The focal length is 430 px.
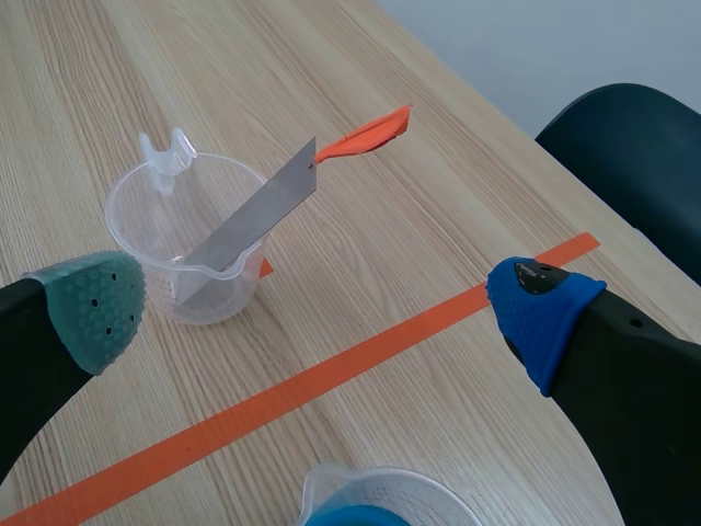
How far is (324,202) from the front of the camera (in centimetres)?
39.3

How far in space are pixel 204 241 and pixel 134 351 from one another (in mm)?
86

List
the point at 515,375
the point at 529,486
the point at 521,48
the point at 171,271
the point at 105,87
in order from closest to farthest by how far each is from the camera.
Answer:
the point at 171,271
the point at 529,486
the point at 515,375
the point at 105,87
the point at 521,48

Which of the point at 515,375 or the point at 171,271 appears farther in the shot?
the point at 515,375

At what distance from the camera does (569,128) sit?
579 millimetres

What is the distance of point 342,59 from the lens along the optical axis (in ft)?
1.802

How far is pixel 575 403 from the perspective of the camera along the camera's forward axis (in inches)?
3.36

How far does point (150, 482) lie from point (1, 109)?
1.160ft

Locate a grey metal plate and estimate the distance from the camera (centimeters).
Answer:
[254, 219], 25.6 centimeters

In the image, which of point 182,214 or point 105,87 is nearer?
point 182,214

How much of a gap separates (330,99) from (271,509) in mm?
412

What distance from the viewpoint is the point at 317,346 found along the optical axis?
307mm

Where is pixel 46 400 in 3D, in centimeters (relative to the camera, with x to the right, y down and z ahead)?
(-6.2, 2.8, 8.4)

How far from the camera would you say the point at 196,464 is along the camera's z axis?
24.7cm

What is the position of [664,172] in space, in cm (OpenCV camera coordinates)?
(37.8, -10.8, 52.0)

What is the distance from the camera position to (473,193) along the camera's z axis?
44.7cm

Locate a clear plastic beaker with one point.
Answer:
(184,247)

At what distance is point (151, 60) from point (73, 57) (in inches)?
2.89

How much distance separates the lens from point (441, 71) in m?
0.586
